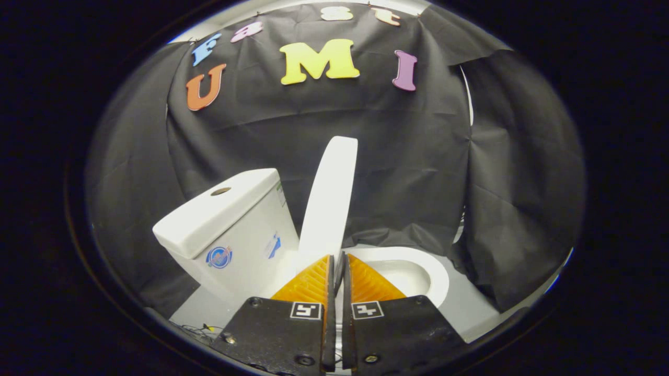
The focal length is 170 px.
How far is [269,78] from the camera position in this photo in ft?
2.03

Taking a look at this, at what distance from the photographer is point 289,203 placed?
3.368 feet

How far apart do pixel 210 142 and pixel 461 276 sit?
1704 mm

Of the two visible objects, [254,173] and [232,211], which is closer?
[232,211]

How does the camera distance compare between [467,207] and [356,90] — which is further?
[467,207]

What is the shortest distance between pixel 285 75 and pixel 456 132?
0.99m

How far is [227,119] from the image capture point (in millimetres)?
699

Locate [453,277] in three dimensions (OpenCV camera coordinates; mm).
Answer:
(633, 549, 636)

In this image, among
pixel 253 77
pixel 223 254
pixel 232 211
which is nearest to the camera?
pixel 223 254

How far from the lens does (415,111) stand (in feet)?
2.53

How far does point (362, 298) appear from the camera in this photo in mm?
78

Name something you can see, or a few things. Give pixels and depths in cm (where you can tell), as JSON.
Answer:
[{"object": "white ceramic bowl", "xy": [436, 277], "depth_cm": 36.9}, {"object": "black cloth wall", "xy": [407, 157], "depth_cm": 91.0}, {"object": "white ceramic cistern", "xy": [225, 219], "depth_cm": 22.1}, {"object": "white glossy plastic toilet lid", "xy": [330, 201]}]

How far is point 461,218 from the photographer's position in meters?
0.92

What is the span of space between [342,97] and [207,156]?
877 mm

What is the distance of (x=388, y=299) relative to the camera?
7.5 centimetres

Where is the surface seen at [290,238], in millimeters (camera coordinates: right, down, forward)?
(-152, 176, 496)

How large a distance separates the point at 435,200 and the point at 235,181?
41.89 inches

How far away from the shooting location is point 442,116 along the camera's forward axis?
72.2 centimetres
